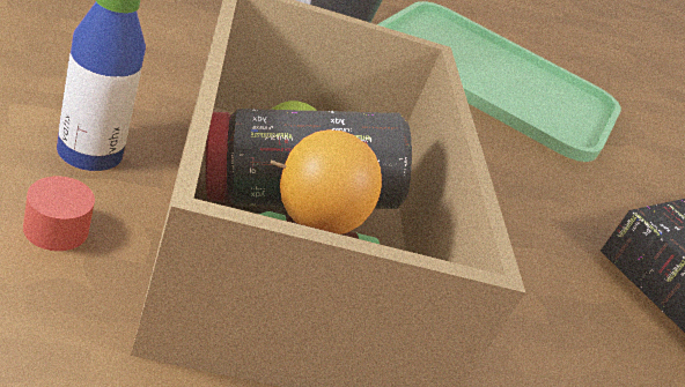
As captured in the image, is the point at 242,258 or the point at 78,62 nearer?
the point at 242,258

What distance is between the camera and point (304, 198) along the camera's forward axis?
47.1cm

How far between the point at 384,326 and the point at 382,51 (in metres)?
0.292

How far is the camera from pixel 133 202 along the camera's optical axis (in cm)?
55.9

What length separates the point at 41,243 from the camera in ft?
1.619

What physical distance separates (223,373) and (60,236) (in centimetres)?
13.9

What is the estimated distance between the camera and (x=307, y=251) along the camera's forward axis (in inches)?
16.06

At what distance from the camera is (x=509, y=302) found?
43.5cm

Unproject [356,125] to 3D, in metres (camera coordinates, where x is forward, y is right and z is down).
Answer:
(0.543, 0.010, -0.049)

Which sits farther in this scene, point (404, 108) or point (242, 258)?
point (404, 108)

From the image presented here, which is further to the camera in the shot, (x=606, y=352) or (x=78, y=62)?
(x=606, y=352)

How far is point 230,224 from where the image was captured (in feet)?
1.298

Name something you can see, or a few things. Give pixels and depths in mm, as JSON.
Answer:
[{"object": "cylinder", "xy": [58, 213], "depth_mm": 484}, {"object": "tray", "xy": [516, 83], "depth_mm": 953}, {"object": "bottle", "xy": [103, 77], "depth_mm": 521}]

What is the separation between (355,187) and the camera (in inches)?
18.51

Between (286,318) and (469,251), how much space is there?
0.428ft

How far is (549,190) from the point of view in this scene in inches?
30.64

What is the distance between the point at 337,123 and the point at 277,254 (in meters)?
0.161

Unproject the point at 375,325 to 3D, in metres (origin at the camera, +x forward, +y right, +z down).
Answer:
(0.444, 0.019, 0.076)
